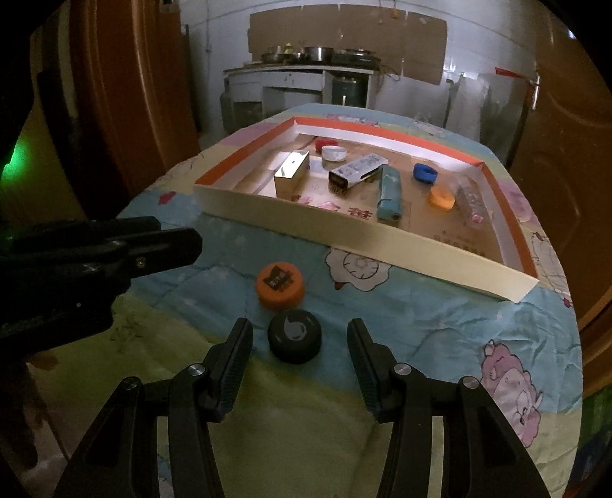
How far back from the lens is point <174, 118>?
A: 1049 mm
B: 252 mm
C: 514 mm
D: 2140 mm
B: 252 mm
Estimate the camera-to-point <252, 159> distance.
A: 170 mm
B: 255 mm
B: 255 mm
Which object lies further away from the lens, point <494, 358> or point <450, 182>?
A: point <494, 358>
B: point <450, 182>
B: point <450, 182>
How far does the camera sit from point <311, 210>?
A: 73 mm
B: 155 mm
B: 155 mm
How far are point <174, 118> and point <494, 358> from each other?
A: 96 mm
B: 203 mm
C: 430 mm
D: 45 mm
C: 430 mm
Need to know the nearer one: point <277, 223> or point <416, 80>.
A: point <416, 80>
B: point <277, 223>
B: point <277, 223>
